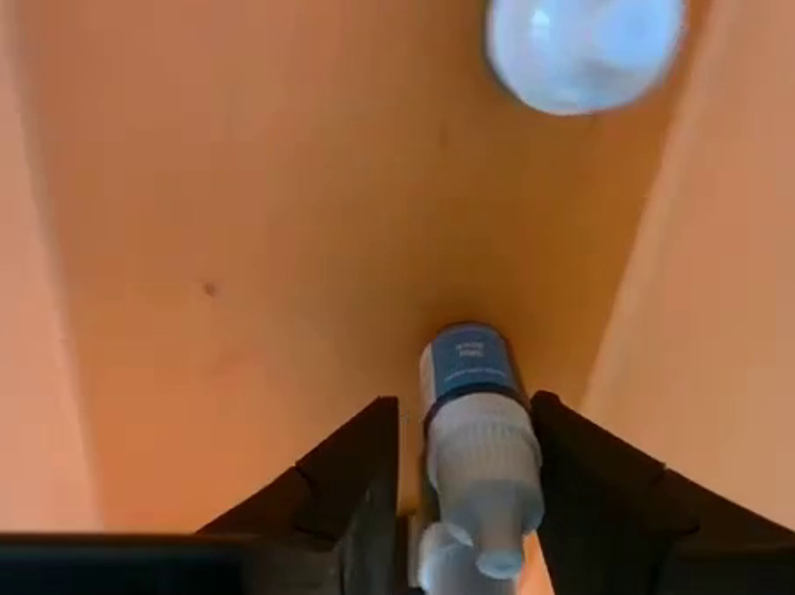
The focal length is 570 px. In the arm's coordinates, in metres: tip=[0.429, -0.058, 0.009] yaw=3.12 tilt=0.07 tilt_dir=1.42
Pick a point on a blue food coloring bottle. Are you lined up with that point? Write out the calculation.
Blue food coloring bottle: at (465, 382)
Spot straight below the gripper: (465, 423)
Gap right in the image ≈ -0.001 m
Gap up in the image ≈ 0.014 m
Image right, in the arm's axes = (cos(yaw), sin(yaw)) = (cos(3.12), sin(3.12)) = (-1.000, 0.022)
Image up, in the arm's axes = (-sin(yaw), cos(yaw)) = (-0.022, -1.000)
Move = gap right × image right + gap up × image up = -0.001 × (-1.000, 0.022) + 0.014 × (-0.022, -1.000) = (0.001, -0.014) m
Target = tip + move = (0.429, -0.058) + (0.001, -0.014) = (0.430, -0.072) m
Length of the move = √(0.001² + (-0.014)²) = 0.014 m
Lined up (within 0.02 m)? 0.014 < 0.02, so yes
